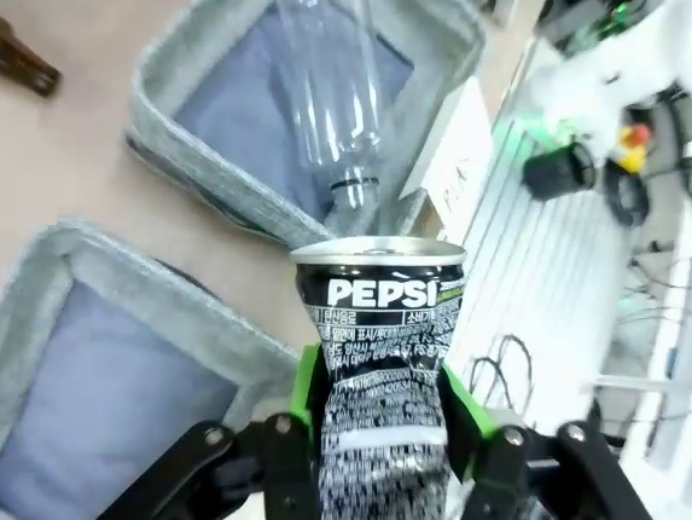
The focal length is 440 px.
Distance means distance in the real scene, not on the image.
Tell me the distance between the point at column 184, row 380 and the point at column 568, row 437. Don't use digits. twelve inches
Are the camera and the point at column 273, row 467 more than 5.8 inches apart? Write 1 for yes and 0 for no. 0
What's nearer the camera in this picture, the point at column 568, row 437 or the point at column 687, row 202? the point at column 568, row 437
